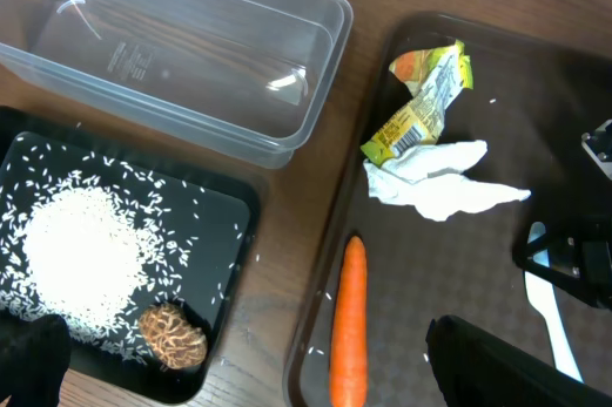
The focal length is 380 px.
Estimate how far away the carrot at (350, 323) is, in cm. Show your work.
True size ≈ 2.6 cm
Edges: (334, 323), (365, 323)
Apparent size = 365 - 334 = 31 px
Depth = focal length · true size / apparent size = 380 · 2.6 / 31 = 31.9 cm
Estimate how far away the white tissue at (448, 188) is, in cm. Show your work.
True size ≈ 5.9 cm
Edges: (438, 145), (454, 212)
Apparent size = √((454 - 438)² + (212 - 145)²) = 69 px
Depth = focal length · true size / apparent size = 380 · 5.9 / 69 = 32.5 cm
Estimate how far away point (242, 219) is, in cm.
35.3
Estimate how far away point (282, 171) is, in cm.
36.3
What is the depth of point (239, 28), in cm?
37.6
